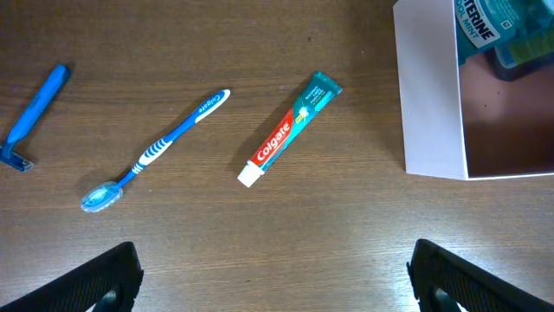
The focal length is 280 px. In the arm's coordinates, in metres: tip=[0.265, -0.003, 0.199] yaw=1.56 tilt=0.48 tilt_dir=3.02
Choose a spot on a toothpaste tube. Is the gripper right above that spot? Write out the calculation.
Toothpaste tube: at (322, 90)
Where the gripper would land: (265, 191)
Gap right in the image ≈ 0.059 m
Gap up in the image ≈ 0.109 m
Image right, in the arm's axes = (cos(yaw), sin(yaw)) = (cos(1.56), sin(1.56)) = (0.011, 1.000)
Image up, in the arm's axes = (-sin(yaw), cos(yaw)) = (-1.000, 0.011)
Move = gap right × image right + gap up × image up = 0.059 × (0.011, 1.000) + 0.109 × (-1.000, 0.011) = (-0.108, 0.060) m
New position = tip + move = (0.265, -0.003) + (-0.108, 0.060) = (0.157, 0.057) m
Length of the move = √((-0.108)² + 0.060²) = 0.124 m
Lined up (within 0.02 m)? 0.124 ≥ 0.02, so no
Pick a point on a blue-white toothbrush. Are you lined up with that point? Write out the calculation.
Blue-white toothbrush: at (105, 195)
Where the gripper would land: (265, 191)
Gap right in the image ≈ -0.161 m
Gap up in the image ≈ -0.003 m
Image right, in the arm's axes = (cos(yaw), sin(yaw)) = (cos(1.56), sin(1.56)) = (0.011, 1.000)
Image up, in the arm's axes = (-sin(yaw), cos(yaw)) = (-1.000, 0.011)
Move = gap right × image right + gap up × image up = -0.161 × (0.011, 1.000) + (-0.003) × (-1.000, 0.011) = (0.001, -0.161) m
New position = tip + move = (0.265, -0.003) + (0.001, -0.161) = (0.266, -0.164) m
Length of the move = √(0.001² + (-0.161)²) = 0.161 m
Lined up (within 0.02 m)? 0.161 ≥ 0.02, so no
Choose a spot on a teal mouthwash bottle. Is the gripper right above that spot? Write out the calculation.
Teal mouthwash bottle: at (495, 21)
Where the gripper would land: (265, 191)
Gap right in the image ≈ 0.172 m
Gap up in the image ≈ 0.141 m
Image right, in the arm's axes = (cos(yaw), sin(yaw)) = (cos(1.56), sin(1.56)) = (0.011, 1.000)
Image up, in the arm's axes = (-sin(yaw), cos(yaw)) = (-1.000, 0.011)
Move = gap right × image right + gap up × image up = 0.172 × (0.011, 1.000) + 0.141 × (-1.000, 0.011) = (-0.139, 0.174) m
New position = tip + move = (0.265, -0.003) + (-0.139, 0.174) = (0.126, 0.171) m
Length of the move = √((-0.139)² + 0.174²) = 0.223 m
Lined up (within 0.02 m)? 0.223 ≥ 0.02, so no
